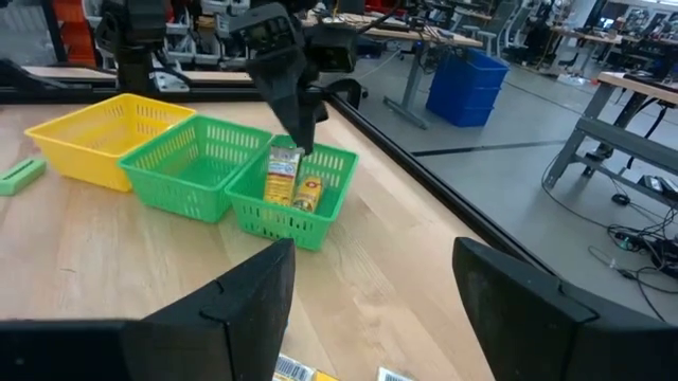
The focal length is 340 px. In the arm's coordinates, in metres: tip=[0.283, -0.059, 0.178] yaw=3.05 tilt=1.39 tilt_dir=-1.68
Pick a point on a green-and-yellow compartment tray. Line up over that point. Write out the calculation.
Green-and-yellow compartment tray: at (181, 159)
Where the gripper would land: below the image
Error right in the image: about -0.202 m
Error up in the image: about 0.314 m
Image right, in the arm's axes = (cos(yaw), sin(yaw)) = (cos(3.05), sin(3.05)) = (-0.996, 0.091)
Image up, in the arm's axes = (-sin(yaw), cos(yaw)) = (-0.091, -0.996)
Move = error right * image right + error up * image up = -0.202 * (-0.996, 0.091) + 0.314 * (-0.091, -0.996) = (0.173, -0.331) m
New position = tip + move = (0.283, -0.059) + (0.173, -0.331) = (0.456, -0.390) m
Length of the move = sqrt(0.173^2 + (-0.331)^2) = 0.373 m
Lined up before the move (within 0.02 m)? 0.373 >= 0.02, so no
